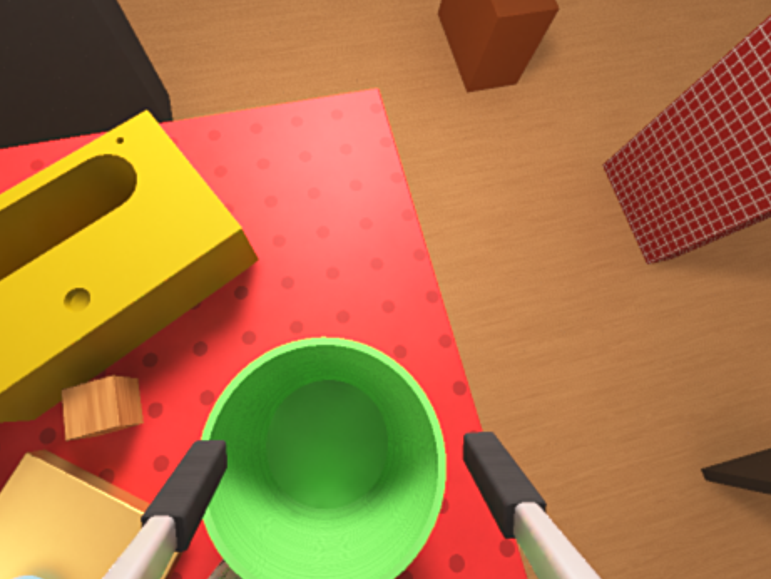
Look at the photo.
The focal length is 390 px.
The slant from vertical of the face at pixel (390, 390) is 9 degrees.
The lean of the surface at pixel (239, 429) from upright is 9 degrees.
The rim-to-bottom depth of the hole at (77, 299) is 0.7 centimeters.
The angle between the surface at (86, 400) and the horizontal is 0 degrees.
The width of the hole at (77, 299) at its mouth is 1.7 centimeters.
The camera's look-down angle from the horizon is 72 degrees.
